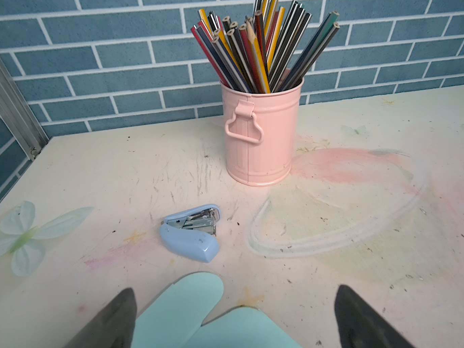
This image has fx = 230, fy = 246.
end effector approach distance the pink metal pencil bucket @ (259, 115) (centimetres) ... 17.4
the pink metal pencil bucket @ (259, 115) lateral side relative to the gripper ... right
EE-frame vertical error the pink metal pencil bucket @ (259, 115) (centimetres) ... up 2.3
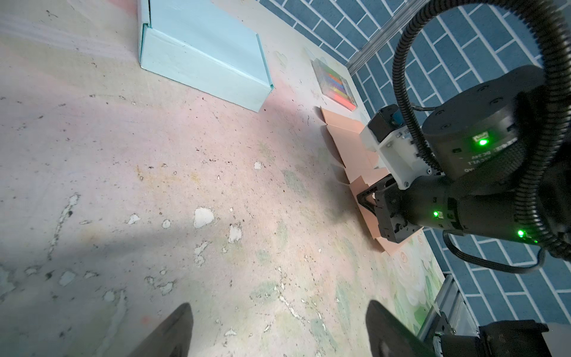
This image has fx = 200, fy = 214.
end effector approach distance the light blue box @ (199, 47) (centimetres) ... 19.8
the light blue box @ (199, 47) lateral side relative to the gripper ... left
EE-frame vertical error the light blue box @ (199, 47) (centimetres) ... up 12.3
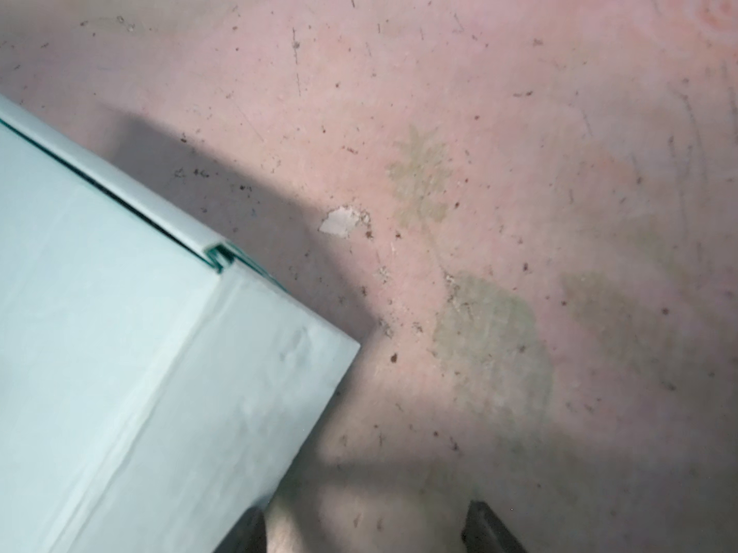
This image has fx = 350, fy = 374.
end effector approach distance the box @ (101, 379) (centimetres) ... 1.0
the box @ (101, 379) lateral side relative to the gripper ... left
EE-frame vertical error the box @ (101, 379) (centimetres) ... up 3.8
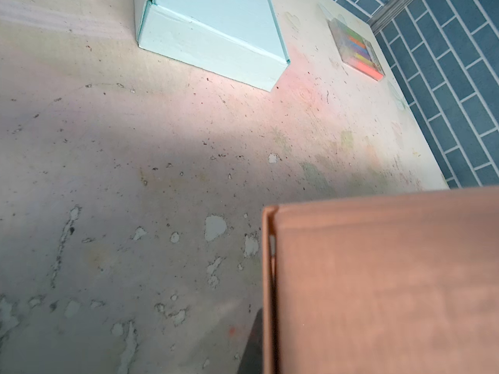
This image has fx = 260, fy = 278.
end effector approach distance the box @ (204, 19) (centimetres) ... 20.5
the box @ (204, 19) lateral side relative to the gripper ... left
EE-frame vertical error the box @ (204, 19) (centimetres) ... up 9.6
